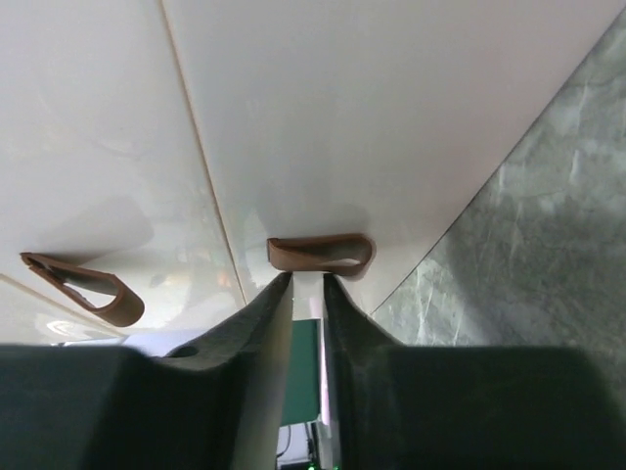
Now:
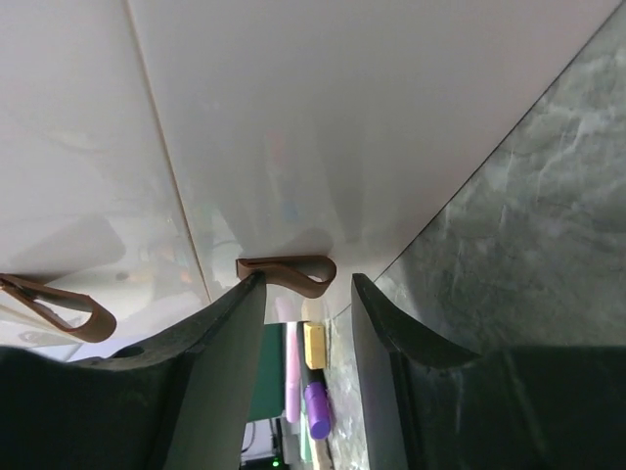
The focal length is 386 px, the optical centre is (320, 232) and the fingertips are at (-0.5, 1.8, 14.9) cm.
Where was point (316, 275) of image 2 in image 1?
[353, 257]
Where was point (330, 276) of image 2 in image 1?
[367, 258]
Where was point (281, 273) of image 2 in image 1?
[314, 258]
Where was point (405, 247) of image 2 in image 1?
[451, 222]
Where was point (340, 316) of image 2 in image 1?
[379, 309]
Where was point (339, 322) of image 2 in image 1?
[377, 315]
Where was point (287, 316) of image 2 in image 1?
[320, 311]
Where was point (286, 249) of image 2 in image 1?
[320, 228]
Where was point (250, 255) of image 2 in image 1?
[282, 235]
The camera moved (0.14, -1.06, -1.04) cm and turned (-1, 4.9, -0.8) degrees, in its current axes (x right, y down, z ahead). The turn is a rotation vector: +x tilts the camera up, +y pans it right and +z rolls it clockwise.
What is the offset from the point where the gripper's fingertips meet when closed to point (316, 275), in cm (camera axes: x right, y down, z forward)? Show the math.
In image 1: (353, 257)
Lens distortion: small
With the camera's turn undone = (353, 257) rotated by (1, -4.9, 0.8) degrees = (320, 250)
Parallax in y = 250 − 275 = -25 px
Pixels from centre = 250 − 232 = 18 px
Depth = (focal length × move down − pixels from centre × move ahead) ÷ parallax = (386 × (-1.06) − 18 × (-1.04)) ÷ (-25) = (-409.16 − (-18.72)) ÷ (-25) = -390.44 ÷ (-25) = 15.6 cm
Right of the camera = (x − centre x) × depth ÷ focal length = (316 − 320) × 15.6 ÷ 386 = -0.2 cm
Down from the camera = (y − centre y) × depth ÷ focal length = (275 − 232) × 15.6 ÷ 386 = 1.7 cm
Offset = (right, down, depth) − fingertips = (-0.2, 1.7, 15.6) − (-0.5, 1.8, 14.9) = (0.3, -0.1, 0.7) cm
Would the fingertips close on that exact spot? maybe
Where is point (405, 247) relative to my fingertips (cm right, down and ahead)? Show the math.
In image 1: (451, 222)
Lens distortion: small
With the camera's turn undone = (451, 222) rotated by (1, -4.9, 0.8) degrees = (415, 217)
Parallax in y = 217 − 247 = -30 px
Pixels from centre = 217 − 232 = -15 px
Depth = (focal length × move down − pixels from centre × move ahead) ÷ parallax = (386 × (-1.06) − (-15) × (-1.04)) ÷ (-30) = (-409.16 − 15.6) ÷ (-30) = -424.76 ÷ (-30) = 14.2 cm
Right of the camera = (x − centre x) × depth ÷ focal length = (405 − 320) × 14.2 ÷ 386 = 3.1 cm
Down from the camera = (y − centre y) × depth ÷ focal length = (247 − 232) × 14.2 ÷ 386 = 0.6 cm
Offset = (right, down, depth) − fingertips = (3.1, 0.6, 14.2) − (-0.5, 1.8, 14.9) = (3.6, -1.2, -0.7) cm
Would the fingertips close on that exact spot? maybe
